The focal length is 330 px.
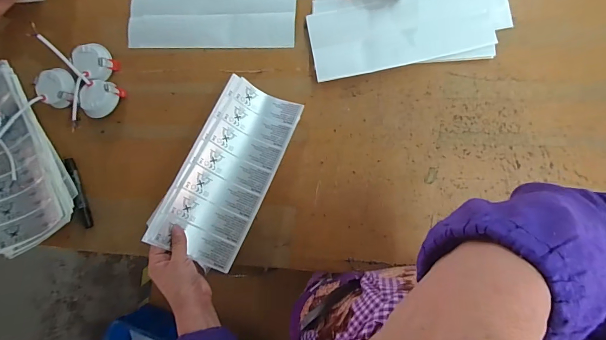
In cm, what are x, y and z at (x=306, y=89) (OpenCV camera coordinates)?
(0.7, -14.3, 57.8)

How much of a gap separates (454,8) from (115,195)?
2.202 feet

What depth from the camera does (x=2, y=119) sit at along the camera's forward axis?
59.3 cm

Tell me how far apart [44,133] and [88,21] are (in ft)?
0.751

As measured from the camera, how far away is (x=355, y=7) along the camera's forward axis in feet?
1.869

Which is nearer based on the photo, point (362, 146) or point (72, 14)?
point (362, 146)

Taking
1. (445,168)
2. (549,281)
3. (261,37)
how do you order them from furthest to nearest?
(261,37) > (445,168) > (549,281)

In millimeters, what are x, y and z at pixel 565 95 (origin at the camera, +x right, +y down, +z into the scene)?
(419, -119, 513)

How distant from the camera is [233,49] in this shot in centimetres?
60.0

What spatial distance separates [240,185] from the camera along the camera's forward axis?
54.0cm

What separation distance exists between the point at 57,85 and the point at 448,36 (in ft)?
2.242

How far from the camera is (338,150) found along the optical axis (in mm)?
564

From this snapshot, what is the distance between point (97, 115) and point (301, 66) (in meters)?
0.377

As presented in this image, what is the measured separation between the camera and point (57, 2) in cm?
63.4

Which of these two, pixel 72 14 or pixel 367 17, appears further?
pixel 72 14

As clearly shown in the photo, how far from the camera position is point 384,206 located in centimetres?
54.5

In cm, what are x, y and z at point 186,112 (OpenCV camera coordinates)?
(-20.5, -10.3, 58.9)

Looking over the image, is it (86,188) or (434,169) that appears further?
(86,188)

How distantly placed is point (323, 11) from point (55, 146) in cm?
53.8

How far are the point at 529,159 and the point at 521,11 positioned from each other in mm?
248

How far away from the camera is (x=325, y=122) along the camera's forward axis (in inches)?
22.41

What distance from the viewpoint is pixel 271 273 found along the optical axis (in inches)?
33.38

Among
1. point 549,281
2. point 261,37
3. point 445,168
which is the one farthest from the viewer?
point 261,37
